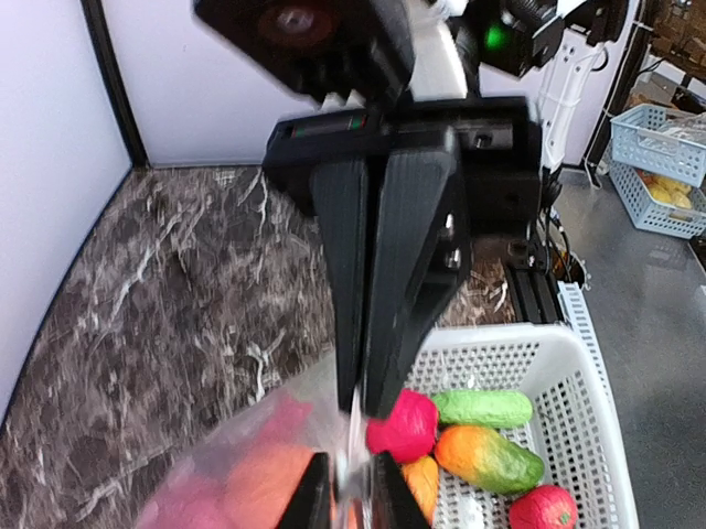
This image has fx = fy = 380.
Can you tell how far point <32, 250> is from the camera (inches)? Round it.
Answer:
about 18 inches
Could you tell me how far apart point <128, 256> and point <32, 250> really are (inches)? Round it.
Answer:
about 7 inches
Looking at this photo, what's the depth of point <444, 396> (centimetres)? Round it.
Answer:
about 37 centimetres
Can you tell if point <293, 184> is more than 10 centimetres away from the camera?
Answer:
yes
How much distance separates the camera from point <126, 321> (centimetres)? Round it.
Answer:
about 47 centimetres
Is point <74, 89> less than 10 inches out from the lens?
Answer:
no
